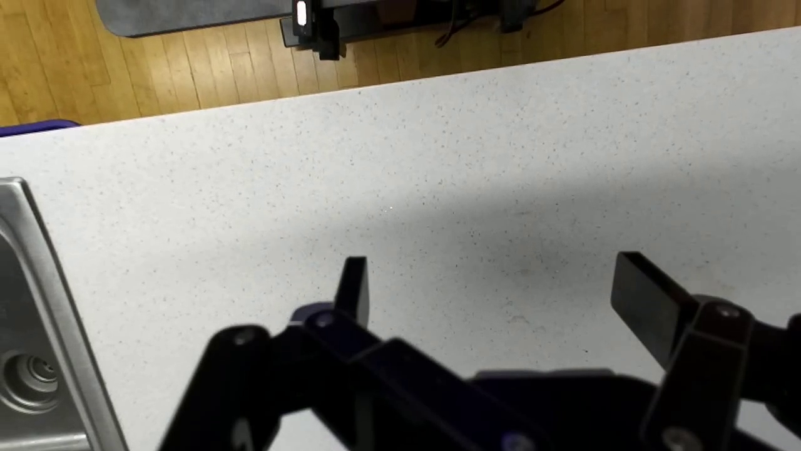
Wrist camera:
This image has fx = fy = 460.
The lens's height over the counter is 500 millimeters.
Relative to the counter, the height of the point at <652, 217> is 0 millimeters.
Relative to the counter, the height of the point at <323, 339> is 406 millimeters.
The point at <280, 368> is 407 millimeters above the counter.
